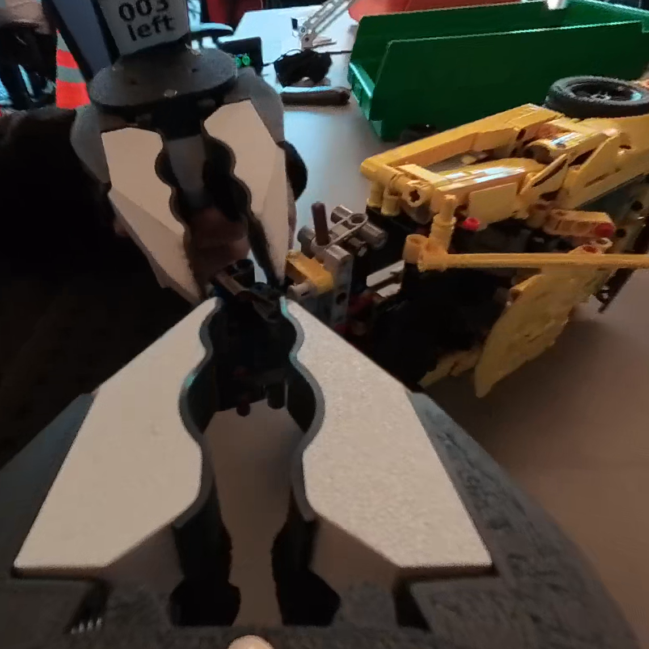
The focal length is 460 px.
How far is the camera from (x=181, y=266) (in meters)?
0.154

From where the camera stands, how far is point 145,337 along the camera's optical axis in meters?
0.254

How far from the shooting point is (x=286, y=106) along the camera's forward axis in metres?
0.708

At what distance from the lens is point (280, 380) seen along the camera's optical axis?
0.512ft

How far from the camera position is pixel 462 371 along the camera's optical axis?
0.266 m

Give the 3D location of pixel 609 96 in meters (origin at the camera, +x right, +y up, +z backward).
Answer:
(0.123, 0.100, -0.234)

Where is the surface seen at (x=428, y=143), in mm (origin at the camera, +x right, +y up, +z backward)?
(37, 69, -191)

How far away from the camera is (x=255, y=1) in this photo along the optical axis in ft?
9.044

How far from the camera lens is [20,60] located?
2815mm

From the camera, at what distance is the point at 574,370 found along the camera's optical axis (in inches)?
10.77

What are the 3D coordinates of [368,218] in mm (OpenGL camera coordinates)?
(15, 42, -194)

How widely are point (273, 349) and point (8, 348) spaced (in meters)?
0.240

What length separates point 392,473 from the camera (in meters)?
0.078
